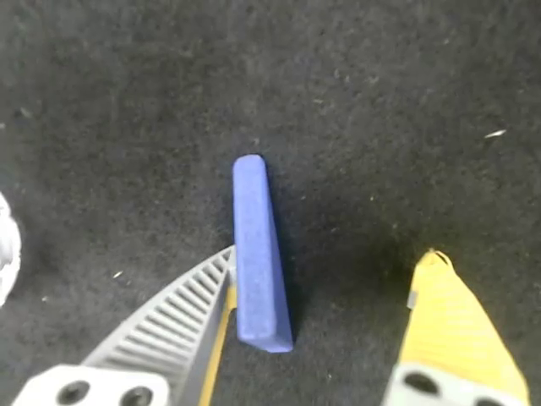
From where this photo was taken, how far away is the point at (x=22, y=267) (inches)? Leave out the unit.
4.7

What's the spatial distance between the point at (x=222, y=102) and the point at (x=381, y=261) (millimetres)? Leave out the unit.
65

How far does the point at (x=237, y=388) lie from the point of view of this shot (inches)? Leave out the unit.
5.3

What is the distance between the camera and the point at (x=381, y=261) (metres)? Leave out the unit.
0.115

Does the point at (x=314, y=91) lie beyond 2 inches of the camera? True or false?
true

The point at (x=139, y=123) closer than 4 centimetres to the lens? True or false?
false

